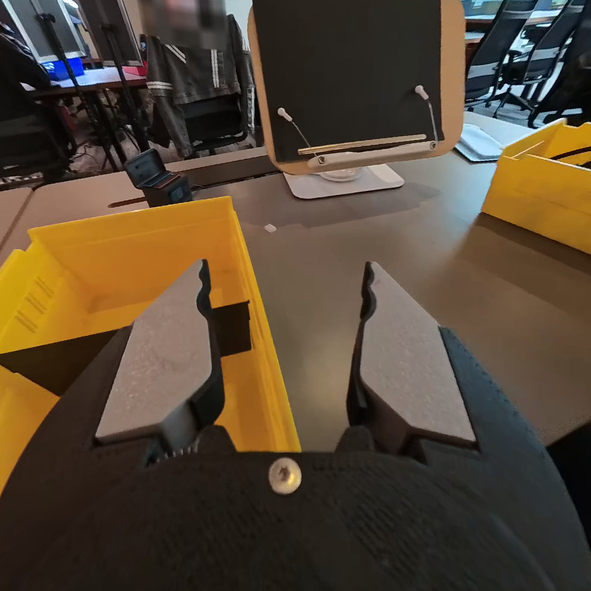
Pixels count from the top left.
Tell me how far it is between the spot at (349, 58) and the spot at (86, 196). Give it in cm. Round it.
54 centimeters
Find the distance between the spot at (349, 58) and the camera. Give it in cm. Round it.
39 centimeters
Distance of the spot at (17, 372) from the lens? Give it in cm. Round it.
22 centimeters
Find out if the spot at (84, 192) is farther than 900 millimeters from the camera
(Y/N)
N
